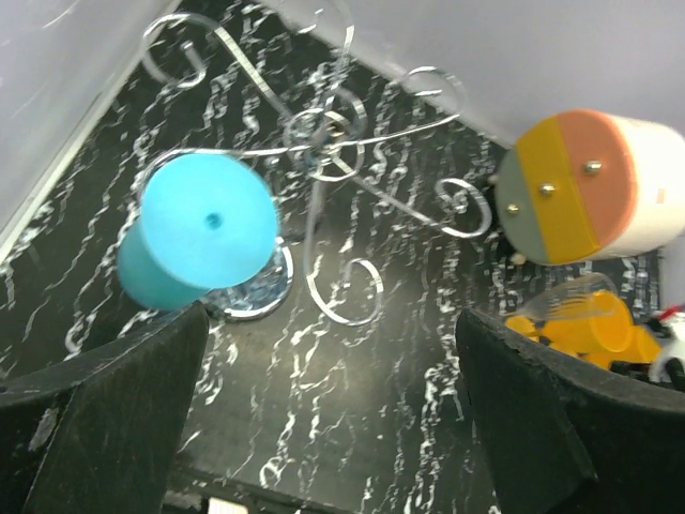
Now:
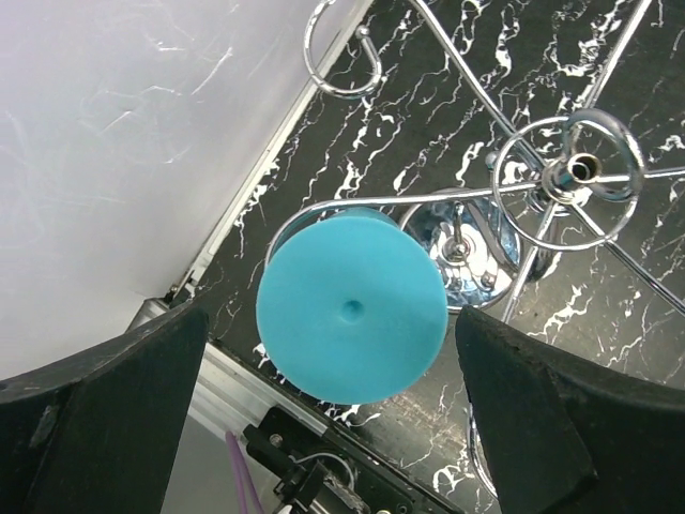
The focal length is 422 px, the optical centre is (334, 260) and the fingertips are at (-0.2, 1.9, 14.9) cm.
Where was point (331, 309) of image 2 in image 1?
[196, 220]
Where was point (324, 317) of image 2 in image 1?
[194, 228]
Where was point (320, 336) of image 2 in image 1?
[188, 243]
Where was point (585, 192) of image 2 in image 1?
[337, 146]
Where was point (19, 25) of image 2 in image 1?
out of view
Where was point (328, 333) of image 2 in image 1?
[194, 239]
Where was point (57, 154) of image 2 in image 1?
out of view
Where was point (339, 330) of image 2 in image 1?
[206, 236]
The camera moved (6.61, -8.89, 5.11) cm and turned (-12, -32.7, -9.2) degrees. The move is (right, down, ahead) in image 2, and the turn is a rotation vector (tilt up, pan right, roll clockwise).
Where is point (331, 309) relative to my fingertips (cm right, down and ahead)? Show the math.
In image 1: (196, 220)
Lens distortion: small
Without the rotation = (196, 220) rotated by (12, 32.7, 9.2) degrees = (459, 124)
Disparity in y = 124 − 309 = -185 px
Pixels from centre = 124 − 260 = -136 px
Depth = (focal length × move down − pixels from centre × move ahead) / disparity = (422 × (-8.89) − (-136) × 5.11) / (-185) = (-3751.58 − (-694.96)) / (-185) = -3056.62 / (-185) = 16.5 cm
Right of the camera = (x − centre x) × depth / focal length = (331 − 334) × 16.5 / 422 = -0.1 cm
Down from the camera = (y − centre y) × depth / focal length = (309 − 260) × 16.5 / 422 = 1.9 cm
Offset = (right, down, depth) − fingertips = (-0.1, 1.9, 16.5) − (-0.2, 1.9, 14.9) = (0.1, 0.0, 1.6) cm
Between the fingers? maybe
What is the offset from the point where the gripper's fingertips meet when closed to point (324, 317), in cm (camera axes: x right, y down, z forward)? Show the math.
In image 1: (194, 228)
Lens distortion: small
Without the rotation = (194, 228) rotated by (12, 32.7, 9.2) degrees = (456, 133)
Disparity in y = 133 − 317 = -184 px
Pixels from centre = 133 − 260 = -127 px
Depth = (focal length × move down − pixels from centre × move ahead) / disparity = (422 × (-8.89) − (-127) × 5.11) / (-184) = (-3751.58 − (-648.97)) / (-184) = -3102.61 / (-184) = 16.9 cm
Right of the camera = (x − centre x) × depth / focal length = (324 − 334) × 16.9 / 422 = -0.4 cm
Down from the camera = (y − centre y) × depth / focal length = (317 − 260) × 16.9 / 422 = 2.3 cm
Offset = (right, down, depth) − fingertips = (-0.4, 2.3, 16.9) − (-0.2, 1.9, 14.9) = (-0.2, 0.4, 2.0) cm
Between the fingers? maybe
